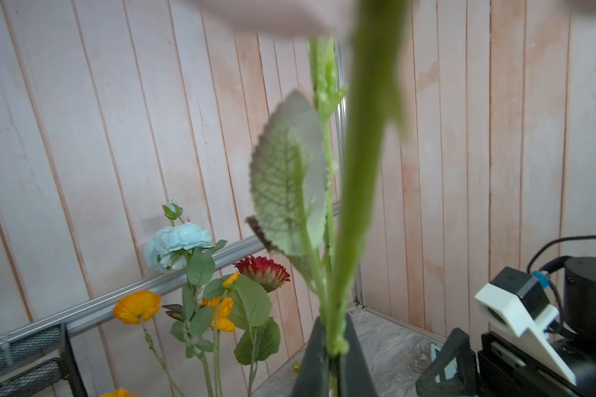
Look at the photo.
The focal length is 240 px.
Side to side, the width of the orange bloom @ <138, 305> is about 1.6 inches.
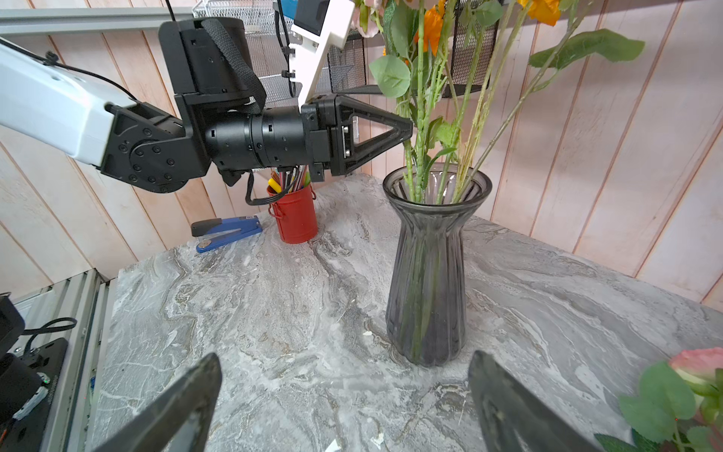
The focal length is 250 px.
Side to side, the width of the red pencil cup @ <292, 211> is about 3.5 inches.
